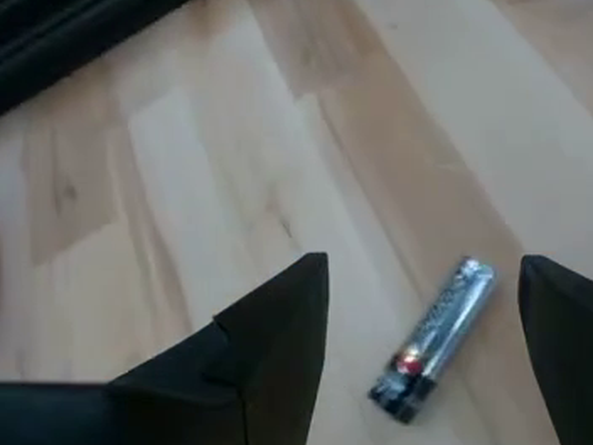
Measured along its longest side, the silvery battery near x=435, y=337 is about 0.050 m.
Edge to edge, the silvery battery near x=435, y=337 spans 0.013 m.
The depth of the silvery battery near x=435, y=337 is 0.155 m.
